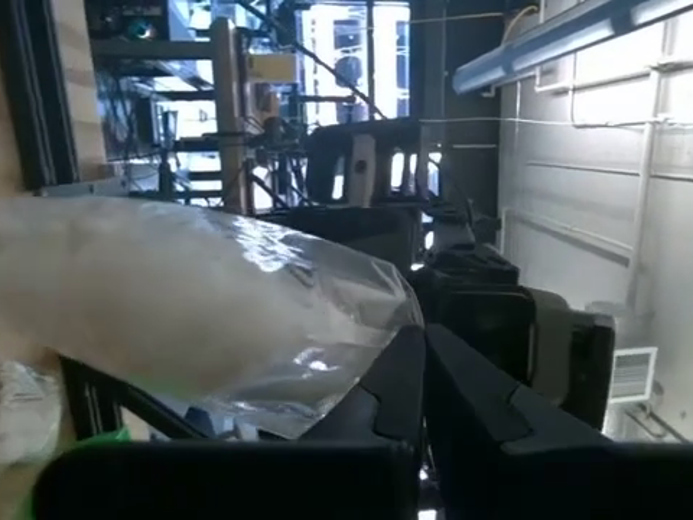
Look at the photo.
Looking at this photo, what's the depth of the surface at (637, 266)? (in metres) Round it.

3.0

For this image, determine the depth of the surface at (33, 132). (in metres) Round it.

0.5

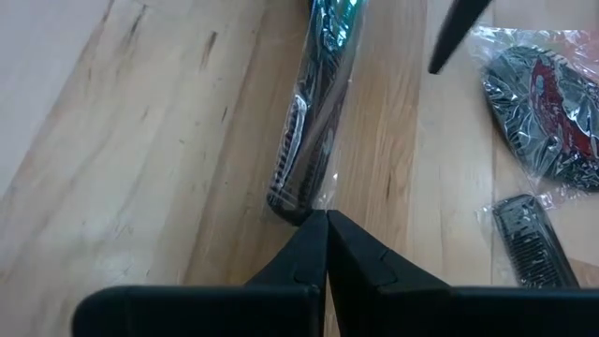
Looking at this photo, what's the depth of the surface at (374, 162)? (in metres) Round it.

0.1

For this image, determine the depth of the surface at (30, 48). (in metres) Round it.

0.1

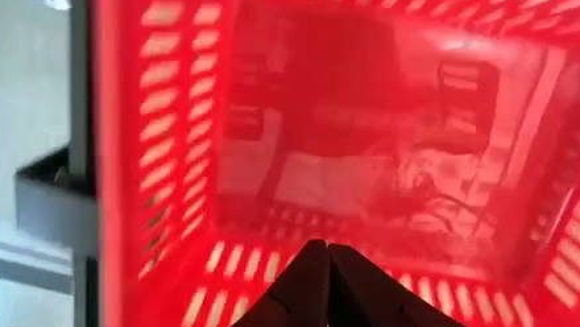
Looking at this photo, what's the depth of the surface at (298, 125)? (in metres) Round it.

0.2

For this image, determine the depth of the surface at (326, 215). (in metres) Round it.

0.2

